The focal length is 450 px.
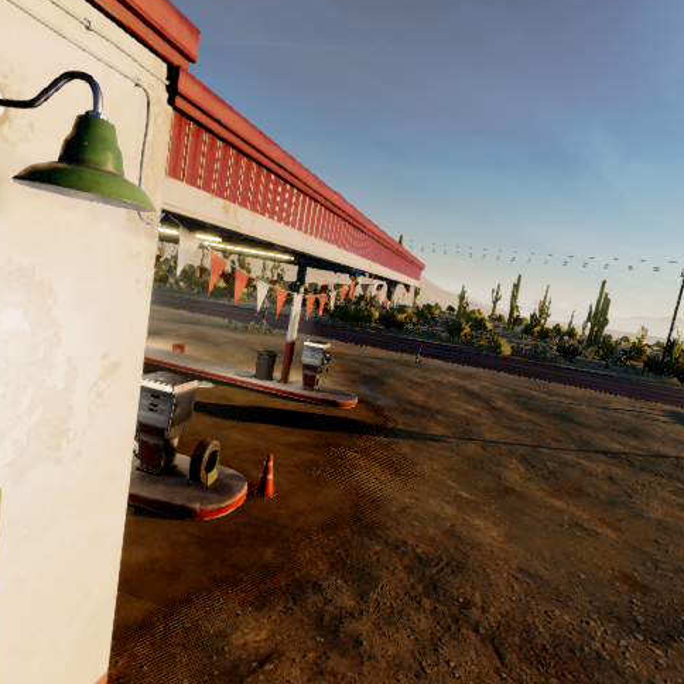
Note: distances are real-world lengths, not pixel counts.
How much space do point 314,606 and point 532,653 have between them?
8.31 feet

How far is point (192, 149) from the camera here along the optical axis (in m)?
3.07

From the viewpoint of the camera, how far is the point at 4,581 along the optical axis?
2.36 m

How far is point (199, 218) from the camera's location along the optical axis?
10.7ft

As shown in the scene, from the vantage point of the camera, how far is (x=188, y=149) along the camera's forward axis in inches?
119

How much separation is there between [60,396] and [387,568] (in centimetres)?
512

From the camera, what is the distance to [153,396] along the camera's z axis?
23.8 feet

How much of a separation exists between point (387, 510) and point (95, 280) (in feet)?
21.7

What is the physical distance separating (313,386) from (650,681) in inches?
421

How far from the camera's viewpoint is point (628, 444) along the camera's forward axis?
13.7 m

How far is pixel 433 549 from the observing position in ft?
22.3

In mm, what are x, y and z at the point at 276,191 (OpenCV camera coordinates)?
(-605, -1413, 4303)

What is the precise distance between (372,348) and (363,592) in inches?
763

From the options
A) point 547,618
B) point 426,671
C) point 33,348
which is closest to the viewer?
point 33,348

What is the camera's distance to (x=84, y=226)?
2.38m

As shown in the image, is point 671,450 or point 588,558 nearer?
point 588,558

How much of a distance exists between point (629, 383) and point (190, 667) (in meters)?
28.9

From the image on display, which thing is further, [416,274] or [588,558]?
[416,274]

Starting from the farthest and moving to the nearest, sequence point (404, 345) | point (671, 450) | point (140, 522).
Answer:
1. point (404, 345)
2. point (671, 450)
3. point (140, 522)

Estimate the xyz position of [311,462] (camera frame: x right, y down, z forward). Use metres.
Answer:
(-0.61, 2.52, 9.48)

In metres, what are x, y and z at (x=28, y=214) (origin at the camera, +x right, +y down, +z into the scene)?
(-1.38, -0.57, 2.10)

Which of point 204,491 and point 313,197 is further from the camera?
point 204,491

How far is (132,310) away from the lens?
281 centimetres
